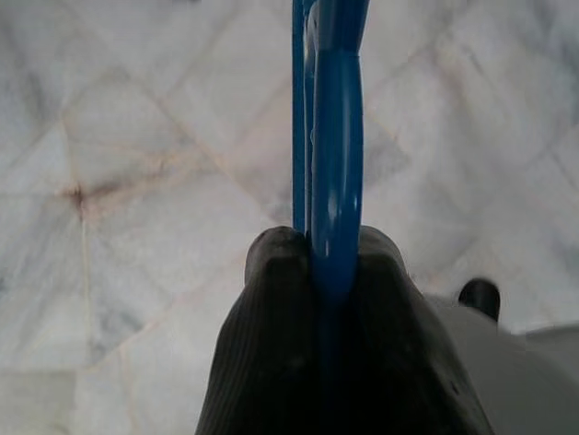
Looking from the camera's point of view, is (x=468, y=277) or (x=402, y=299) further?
(x=468, y=277)

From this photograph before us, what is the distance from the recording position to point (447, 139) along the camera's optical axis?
25.14 inches

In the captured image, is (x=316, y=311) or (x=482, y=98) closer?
(x=316, y=311)

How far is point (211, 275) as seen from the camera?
64.6 cm

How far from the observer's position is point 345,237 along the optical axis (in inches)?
2.59

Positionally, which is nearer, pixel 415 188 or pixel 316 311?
pixel 316 311

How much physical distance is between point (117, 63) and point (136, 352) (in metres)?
0.519

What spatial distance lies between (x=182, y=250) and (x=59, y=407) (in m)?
0.355

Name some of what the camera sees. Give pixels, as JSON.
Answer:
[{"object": "blue hanger", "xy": [334, 135]}]

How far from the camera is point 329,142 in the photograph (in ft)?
0.222

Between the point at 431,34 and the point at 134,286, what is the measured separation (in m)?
0.679

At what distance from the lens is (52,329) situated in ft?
2.171

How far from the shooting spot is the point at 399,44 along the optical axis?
0.644m

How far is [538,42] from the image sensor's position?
0.638 meters

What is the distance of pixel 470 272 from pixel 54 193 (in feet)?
2.449

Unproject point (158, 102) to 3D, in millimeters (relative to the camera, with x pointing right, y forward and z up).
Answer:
(-232, 661, 203)

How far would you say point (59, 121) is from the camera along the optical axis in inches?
26.70

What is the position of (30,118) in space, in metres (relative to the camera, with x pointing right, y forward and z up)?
(-0.476, 0.686, 0.182)
